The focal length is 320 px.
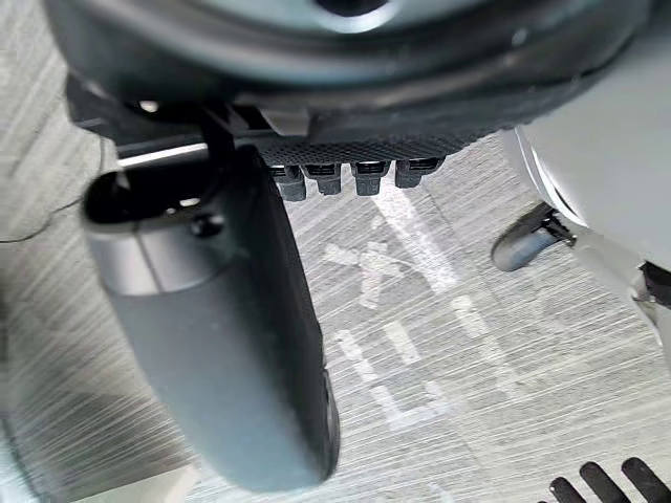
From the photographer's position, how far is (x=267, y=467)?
0.072 metres

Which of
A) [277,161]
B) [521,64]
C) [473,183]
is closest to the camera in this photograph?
[521,64]

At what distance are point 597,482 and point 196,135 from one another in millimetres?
323

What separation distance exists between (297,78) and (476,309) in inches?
25.73

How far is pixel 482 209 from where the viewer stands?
0.565 meters

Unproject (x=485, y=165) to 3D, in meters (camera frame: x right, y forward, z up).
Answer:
(0.248, 0.542, 0.157)

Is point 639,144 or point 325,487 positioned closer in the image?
point 639,144

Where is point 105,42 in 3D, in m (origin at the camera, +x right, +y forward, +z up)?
(-0.029, 0.039, 0.026)

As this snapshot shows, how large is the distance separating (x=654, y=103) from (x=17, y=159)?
115.8 centimetres

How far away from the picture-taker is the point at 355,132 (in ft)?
0.201

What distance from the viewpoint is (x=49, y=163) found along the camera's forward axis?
765 mm

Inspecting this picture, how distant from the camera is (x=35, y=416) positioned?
1.177 meters

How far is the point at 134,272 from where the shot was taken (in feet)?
0.143

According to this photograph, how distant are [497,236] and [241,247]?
60.2cm

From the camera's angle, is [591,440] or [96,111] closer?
[96,111]

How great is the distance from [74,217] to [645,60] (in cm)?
104.1

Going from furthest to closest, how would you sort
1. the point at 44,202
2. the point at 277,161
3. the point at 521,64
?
the point at 44,202 → the point at 277,161 → the point at 521,64

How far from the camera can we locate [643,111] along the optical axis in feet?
0.279

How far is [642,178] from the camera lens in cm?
10.4

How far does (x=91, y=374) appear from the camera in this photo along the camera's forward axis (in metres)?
1.000

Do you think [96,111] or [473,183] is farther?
[473,183]

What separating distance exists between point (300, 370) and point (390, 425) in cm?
80.8

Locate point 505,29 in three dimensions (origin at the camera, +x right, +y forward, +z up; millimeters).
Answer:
(21, 40, 29)
